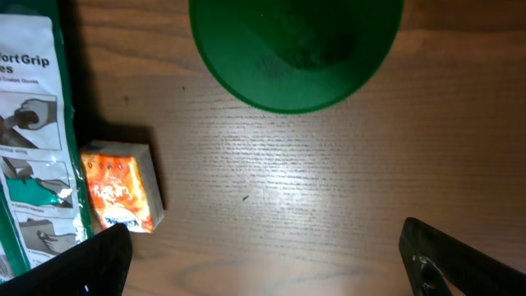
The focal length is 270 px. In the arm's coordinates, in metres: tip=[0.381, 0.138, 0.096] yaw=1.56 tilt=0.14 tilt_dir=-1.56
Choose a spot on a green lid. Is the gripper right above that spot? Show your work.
Green lid: pixel (292, 53)
Where the gripper would land: (282, 133)
Gap right in the image ≈ 0.007 m
Gap up in the image ≈ 0.063 m
Image right, in the arm's axes = (cos(yaw), sin(yaw)) = (cos(1.56), sin(1.56)) = (0.011, 1.000)
Image up, in the arm's axes = (-sin(yaw), cos(yaw)) = (-1.000, 0.011)
Move = gap right · image right + gap up · image up = 0.007 · (0.011, 1.000) + 0.063 · (-1.000, 0.011) = (-0.063, 0.008) m
Target = tip + move = (0.381, 0.138) + (-0.063, 0.008) = (0.318, 0.146) m
Distance to move = √((-0.063)² + 0.008²) = 0.064 m
Lined up (within 0.02 m)? 0.064 ≥ 0.02, so no
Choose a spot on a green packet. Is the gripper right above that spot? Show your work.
Green packet: pixel (44, 210)
Where the gripper would land: (282, 133)
Gap right in the image ≈ -0.177 m
Gap up in the image ≈ -0.059 m
Image right, in the arm's axes = (cos(yaw), sin(yaw)) = (cos(1.56), sin(1.56)) = (0.011, 1.000)
Image up, in the arm's axes = (-sin(yaw), cos(yaw)) = (-1.000, 0.011)
Move = gap right · image right + gap up · image up = -0.177 · (0.011, 1.000) + (-0.059) · (-1.000, 0.011) = (0.057, -0.178) m
Target = tip + move = (0.381, 0.138) + (0.057, -0.178) = (0.438, -0.040) m
Distance to move = √(0.057² + (-0.178)²) = 0.187 m
Lined up (within 0.02 m)? 0.187 ≥ 0.02, so no
